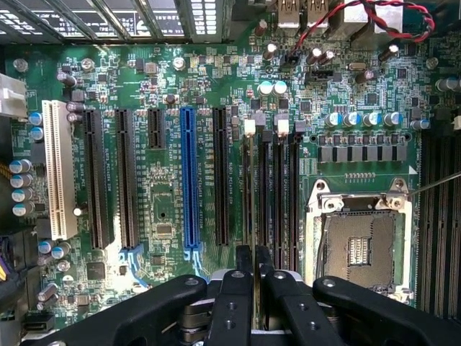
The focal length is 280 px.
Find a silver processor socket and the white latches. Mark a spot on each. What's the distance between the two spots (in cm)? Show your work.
Silver processor socket: at (358, 244), depth ≈ 19.8 cm
White latches: at (251, 126), depth ≈ 17.3 cm
Difference across the image ≈ 11.0 cm
Depth difference = 19.8 - 17.3 = 2.5 cm
Total distance = √(difference across the image² + depth difference²) = √(11.0² + 2.5²) = 11.3 cm
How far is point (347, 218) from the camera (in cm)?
19.6
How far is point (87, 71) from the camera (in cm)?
18.3
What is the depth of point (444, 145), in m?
0.19
